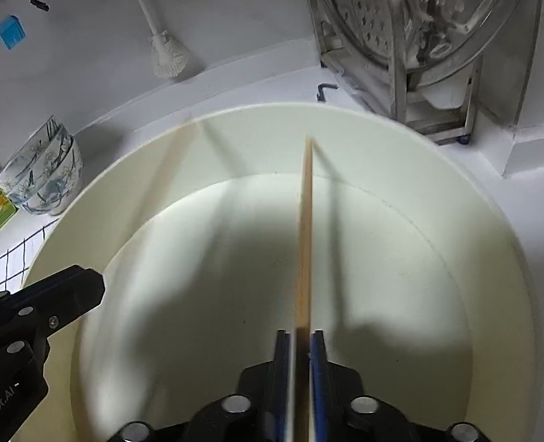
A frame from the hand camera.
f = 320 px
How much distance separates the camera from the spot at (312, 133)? 20.2cm
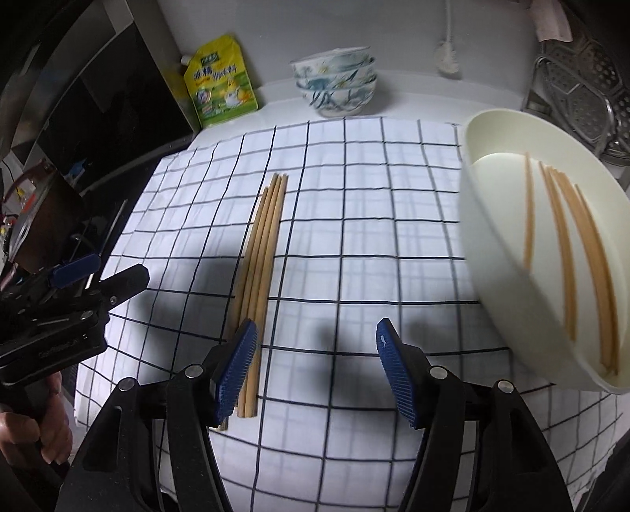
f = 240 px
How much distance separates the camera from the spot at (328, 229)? 21.3cm
